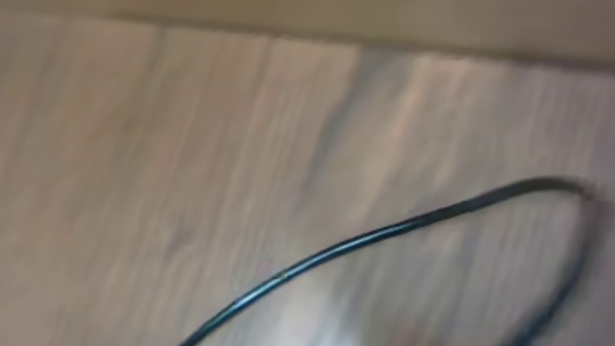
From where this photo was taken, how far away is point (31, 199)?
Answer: The depth is 309 mm.
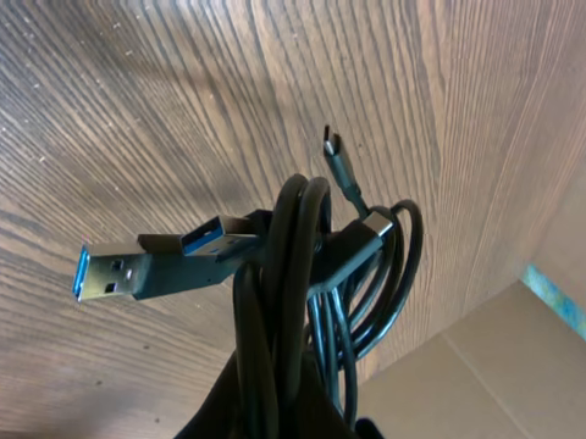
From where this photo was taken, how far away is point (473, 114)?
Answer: The depth is 354 mm.
